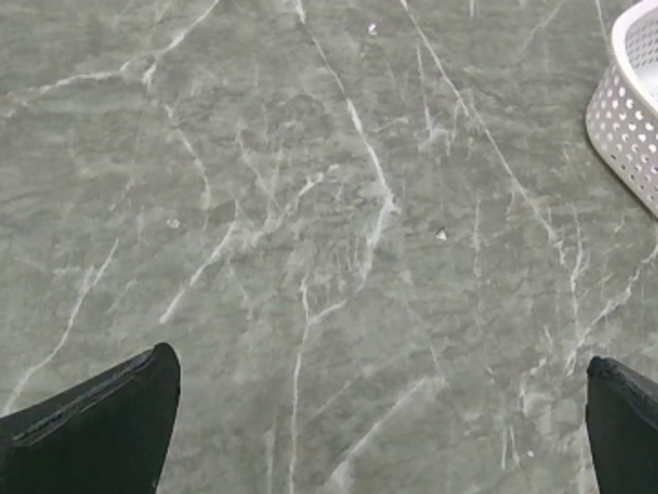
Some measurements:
- Distance between the spot at pixel column 445, row 279 and the spot at pixel column 591, row 123 please
Use meters.
- 0.216 meters
- I need to know: is the spot at pixel column 476, row 339 over 0.2 meters from the camera? Write 1 for yes and 0 for no.
- 1
- What's the as-the-crow-flies distance from the spot at pixel column 338, row 22 to the spot at pixel column 560, row 168, in meters?
- 0.213 meters
- how far apart the spot at pixel column 440, row 449 and the spot at pixel column 148, row 212
Use meters.
- 0.222 meters
- More than 0.4 meters between the camera and the spot at pixel column 560, row 168? Write 1 for yes and 0 for no.
- 1
- Of the spot at pixel column 338, row 22 and the spot at pixel column 148, row 212, which one is farther from the camera?
- the spot at pixel column 338, row 22
- Given 0.27 meters, is the spot at pixel column 440, row 449 nearer the camera than that? Write 1 for yes and 0 for no.
- 0
- Would you say the spot at pixel column 591, row 123 sits under 1 meter away from the camera? Write 1 for yes and 0 for no.
- 1
